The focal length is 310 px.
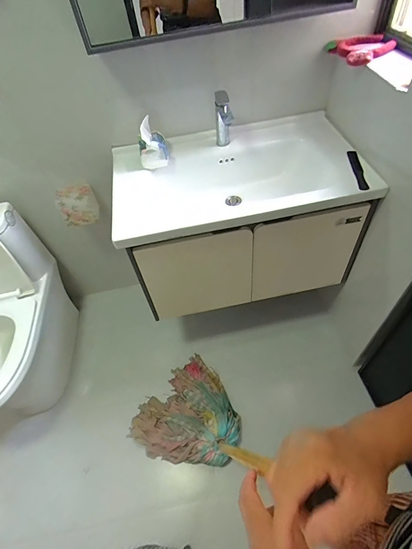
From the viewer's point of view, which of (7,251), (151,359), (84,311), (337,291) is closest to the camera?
(7,251)

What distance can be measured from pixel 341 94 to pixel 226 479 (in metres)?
1.438

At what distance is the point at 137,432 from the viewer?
128.8 cm

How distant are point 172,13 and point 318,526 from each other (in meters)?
2.197

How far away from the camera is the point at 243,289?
1.228m

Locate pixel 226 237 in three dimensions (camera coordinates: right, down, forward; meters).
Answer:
(0.067, -0.118, 1.006)

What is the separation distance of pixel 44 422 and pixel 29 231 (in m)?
0.848

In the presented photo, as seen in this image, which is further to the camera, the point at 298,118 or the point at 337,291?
the point at 337,291

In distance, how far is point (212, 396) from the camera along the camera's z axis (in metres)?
1.291

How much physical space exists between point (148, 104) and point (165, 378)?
3.839ft

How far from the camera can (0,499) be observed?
1.242m

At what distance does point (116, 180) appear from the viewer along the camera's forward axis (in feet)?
3.495

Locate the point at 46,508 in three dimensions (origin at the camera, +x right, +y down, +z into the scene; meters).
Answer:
(-0.610, 0.896, 1.202)

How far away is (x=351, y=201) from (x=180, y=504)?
1.190 m

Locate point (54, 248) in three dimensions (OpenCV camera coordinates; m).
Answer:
(-0.745, -0.129, 1.545)

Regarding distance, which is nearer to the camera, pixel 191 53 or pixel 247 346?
pixel 191 53

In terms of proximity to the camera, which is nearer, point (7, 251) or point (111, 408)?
point (7, 251)

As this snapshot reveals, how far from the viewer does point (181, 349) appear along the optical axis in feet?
4.865

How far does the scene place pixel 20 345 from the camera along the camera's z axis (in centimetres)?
123.0

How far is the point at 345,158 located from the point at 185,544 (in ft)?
4.539

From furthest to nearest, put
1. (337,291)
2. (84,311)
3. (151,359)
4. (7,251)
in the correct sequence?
(84,311) > (151,359) > (337,291) > (7,251)

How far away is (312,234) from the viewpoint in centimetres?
105.7

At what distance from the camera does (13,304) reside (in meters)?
1.275
